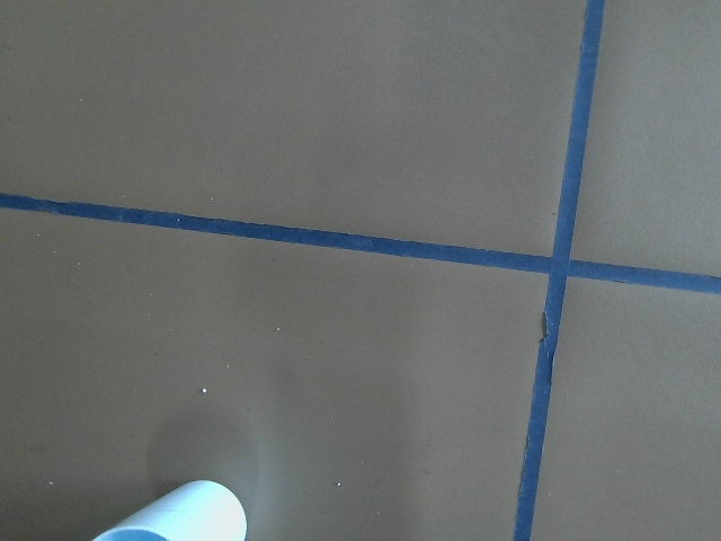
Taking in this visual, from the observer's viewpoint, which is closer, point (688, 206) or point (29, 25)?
point (688, 206)

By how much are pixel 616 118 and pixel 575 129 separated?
0.025 metres

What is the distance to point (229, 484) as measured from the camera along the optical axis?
349 millimetres

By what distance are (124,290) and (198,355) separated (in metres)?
0.069

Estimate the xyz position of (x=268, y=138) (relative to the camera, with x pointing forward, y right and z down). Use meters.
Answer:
(0.339, -0.061, -0.085)

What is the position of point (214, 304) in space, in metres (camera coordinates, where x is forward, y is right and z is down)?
(0.347, -0.098, 0.024)

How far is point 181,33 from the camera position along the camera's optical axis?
34.6 cm

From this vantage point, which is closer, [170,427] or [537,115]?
[537,115]

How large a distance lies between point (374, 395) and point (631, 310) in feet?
0.542

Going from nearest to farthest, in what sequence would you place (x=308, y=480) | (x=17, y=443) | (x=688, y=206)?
1. (x=688, y=206)
2. (x=308, y=480)
3. (x=17, y=443)

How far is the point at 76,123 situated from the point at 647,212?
1.232ft

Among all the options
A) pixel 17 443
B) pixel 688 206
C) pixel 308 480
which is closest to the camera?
pixel 688 206

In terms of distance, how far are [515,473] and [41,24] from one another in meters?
0.437

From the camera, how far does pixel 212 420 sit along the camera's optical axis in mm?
350

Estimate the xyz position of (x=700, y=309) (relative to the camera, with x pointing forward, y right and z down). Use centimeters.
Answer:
(30.8, 20.0, 2.4)

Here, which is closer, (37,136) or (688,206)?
(688,206)

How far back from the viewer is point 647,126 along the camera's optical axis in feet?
1.013

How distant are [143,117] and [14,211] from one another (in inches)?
4.58

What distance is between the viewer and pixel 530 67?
31.7 centimetres

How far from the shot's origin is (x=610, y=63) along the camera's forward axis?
0.311 metres

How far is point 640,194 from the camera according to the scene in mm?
310

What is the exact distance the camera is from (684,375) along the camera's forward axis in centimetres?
31.0

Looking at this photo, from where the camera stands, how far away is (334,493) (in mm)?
340
